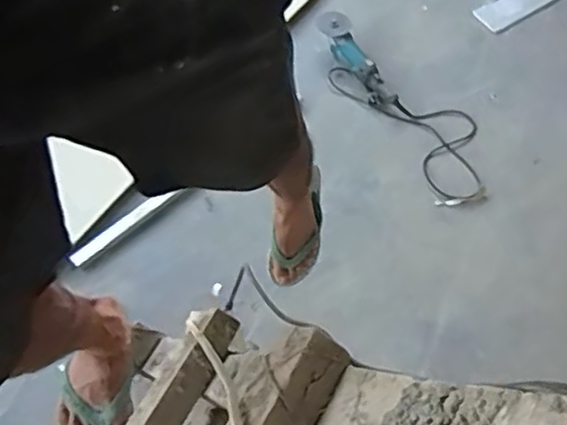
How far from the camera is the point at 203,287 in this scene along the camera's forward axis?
5.495 feet

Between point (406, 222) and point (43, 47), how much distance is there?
1.312 m

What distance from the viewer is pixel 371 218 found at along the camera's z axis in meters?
1.711

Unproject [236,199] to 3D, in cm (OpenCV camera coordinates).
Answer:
(-10.6, -3.1, 173.9)

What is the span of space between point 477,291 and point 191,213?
0.753 m

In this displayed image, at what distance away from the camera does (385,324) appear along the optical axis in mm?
1524

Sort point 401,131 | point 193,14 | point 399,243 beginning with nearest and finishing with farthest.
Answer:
point 193,14 → point 399,243 → point 401,131

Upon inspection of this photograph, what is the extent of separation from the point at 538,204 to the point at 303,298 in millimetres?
700

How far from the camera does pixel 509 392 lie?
38.9 centimetres

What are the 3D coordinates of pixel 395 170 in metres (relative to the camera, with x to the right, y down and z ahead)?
(0.318, -0.115, 1.784)

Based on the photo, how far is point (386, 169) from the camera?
1.786 metres

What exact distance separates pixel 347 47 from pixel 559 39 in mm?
686

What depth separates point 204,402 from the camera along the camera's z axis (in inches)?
34.10

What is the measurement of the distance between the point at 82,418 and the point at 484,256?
3.373 ft

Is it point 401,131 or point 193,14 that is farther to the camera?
point 401,131

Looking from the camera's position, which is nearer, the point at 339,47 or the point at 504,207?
the point at 504,207

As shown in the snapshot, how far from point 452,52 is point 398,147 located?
411mm

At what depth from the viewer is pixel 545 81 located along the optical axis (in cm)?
191.6

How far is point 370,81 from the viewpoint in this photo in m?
1.911

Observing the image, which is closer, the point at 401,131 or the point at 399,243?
the point at 399,243

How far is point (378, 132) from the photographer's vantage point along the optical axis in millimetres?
1847

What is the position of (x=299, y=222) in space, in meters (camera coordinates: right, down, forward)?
(0.042, 0.022, 1.316)

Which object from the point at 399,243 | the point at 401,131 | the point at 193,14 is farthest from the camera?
the point at 401,131
